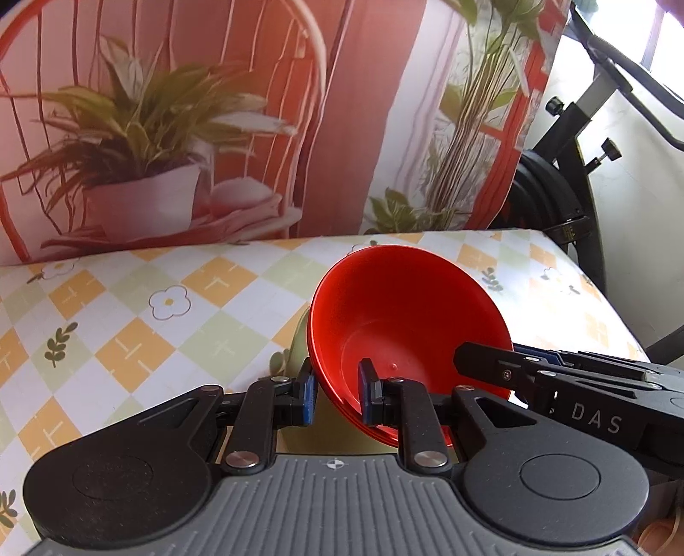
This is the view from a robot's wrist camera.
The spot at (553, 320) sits 14.1 in from the camera.
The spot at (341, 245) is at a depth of 15.2 in.
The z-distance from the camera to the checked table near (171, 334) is 10.0 in.
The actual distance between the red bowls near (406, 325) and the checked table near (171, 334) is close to 7.8 in.
